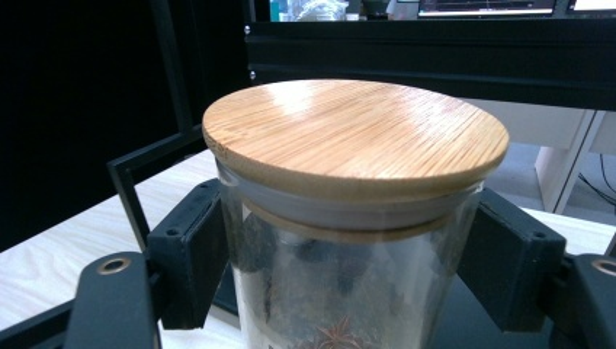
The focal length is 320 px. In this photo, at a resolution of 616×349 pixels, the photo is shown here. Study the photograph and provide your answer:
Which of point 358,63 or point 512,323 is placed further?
point 358,63

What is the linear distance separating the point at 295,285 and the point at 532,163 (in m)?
2.375

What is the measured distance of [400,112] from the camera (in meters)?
0.077

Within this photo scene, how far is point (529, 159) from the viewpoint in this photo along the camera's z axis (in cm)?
202.0

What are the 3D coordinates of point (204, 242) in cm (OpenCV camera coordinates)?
(-2.5, 1.6, 7.6)

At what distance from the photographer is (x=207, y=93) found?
1.363 meters

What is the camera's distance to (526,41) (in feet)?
0.828

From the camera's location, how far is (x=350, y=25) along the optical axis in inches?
12.05

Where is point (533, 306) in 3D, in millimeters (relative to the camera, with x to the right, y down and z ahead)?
(53, 31, 73)

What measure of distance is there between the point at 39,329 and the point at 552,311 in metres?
0.105

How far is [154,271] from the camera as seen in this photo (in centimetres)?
7.0

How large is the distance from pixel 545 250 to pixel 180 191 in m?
0.472

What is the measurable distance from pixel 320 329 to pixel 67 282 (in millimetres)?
361

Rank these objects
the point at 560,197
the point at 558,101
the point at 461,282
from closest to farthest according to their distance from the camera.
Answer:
1. the point at 558,101
2. the point at 461,282
3. the point at 560,197

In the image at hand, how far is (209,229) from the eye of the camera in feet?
0.261

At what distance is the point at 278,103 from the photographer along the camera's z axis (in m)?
0.080

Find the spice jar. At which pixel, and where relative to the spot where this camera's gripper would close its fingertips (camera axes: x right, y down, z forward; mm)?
(347,218), offset (-2, 1, -59)

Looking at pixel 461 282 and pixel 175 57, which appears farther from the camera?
pixel 461 282
